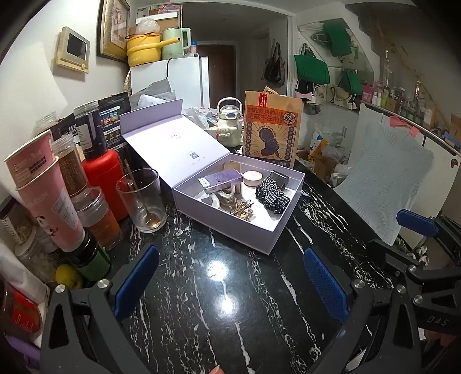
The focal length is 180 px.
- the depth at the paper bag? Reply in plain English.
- About 0.444m.
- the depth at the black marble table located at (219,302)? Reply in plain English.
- About 0.221m.
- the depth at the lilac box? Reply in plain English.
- About 0.306m.
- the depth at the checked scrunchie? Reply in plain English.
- About 0.353m.
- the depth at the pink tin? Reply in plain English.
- About 0.447m.
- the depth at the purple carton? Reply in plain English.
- About 0.381m.
